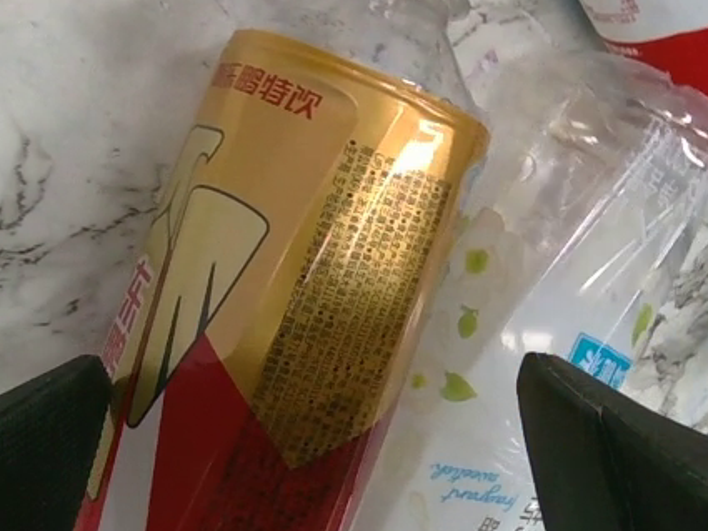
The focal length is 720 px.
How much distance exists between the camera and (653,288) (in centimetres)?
19.2

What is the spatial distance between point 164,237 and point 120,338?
2.4 centimetres

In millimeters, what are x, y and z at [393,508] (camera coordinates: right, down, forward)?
(10, 62, 182)

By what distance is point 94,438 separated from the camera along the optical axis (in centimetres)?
13.8

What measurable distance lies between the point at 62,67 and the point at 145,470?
97mm

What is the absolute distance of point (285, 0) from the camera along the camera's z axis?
19.1 cm

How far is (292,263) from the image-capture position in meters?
0.135

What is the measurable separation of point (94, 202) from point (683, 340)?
240 millimetres

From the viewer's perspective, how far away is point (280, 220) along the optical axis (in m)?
0.135

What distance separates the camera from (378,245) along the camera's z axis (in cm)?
13.9

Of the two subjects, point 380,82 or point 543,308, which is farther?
point 543,308

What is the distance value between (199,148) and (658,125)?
0.395 feet

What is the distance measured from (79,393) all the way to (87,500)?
0.086 ft

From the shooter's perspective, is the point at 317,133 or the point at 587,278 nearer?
the point at 317,133

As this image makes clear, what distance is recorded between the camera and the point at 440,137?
0.462 feet

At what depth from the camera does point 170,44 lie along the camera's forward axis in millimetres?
180

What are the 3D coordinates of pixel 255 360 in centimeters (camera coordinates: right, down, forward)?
(-1.9, 1.8, 13.5)

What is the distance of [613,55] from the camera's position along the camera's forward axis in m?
0.203

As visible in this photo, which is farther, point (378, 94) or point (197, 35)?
point (197, 35)

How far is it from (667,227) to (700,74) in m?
0.043

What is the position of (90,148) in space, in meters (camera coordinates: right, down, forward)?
(-0.065, -0.029, 0.178)
